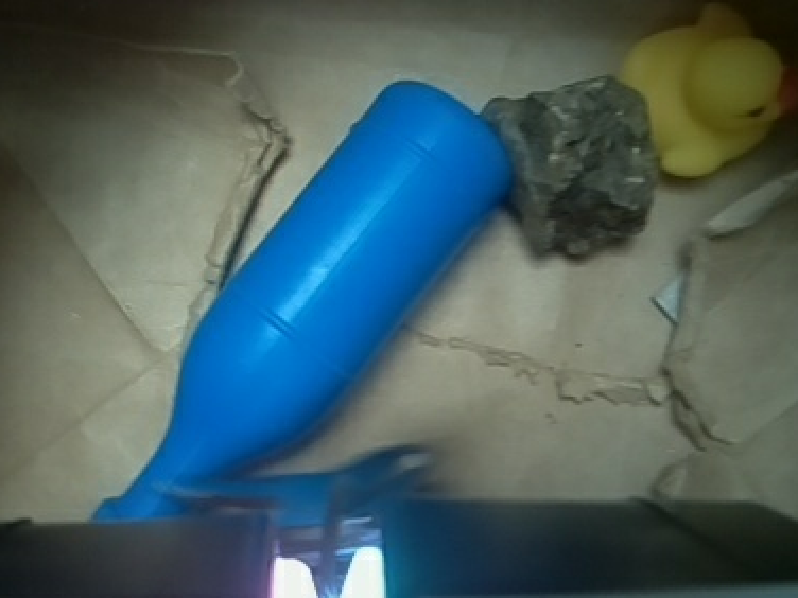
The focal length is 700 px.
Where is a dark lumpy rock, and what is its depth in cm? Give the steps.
Location: (584, 164)
Opposite edges: (511, 184), (655, 154)
Size in pixels = sqrt((655 - 511)^2 + (184 - 154)^2) = 147 px
Actual size: about 2.8 cm
Depth = focal length * actual size / size in pixels = 700 * 2.8 / 147 = 13.3 cm
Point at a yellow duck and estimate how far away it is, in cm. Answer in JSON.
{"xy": [712, 90], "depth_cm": 13.1}
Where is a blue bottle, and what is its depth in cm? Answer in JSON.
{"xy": [336, 274], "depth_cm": 13.1}
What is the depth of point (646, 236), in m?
0.154
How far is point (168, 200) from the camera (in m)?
0.159
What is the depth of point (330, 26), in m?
0.158
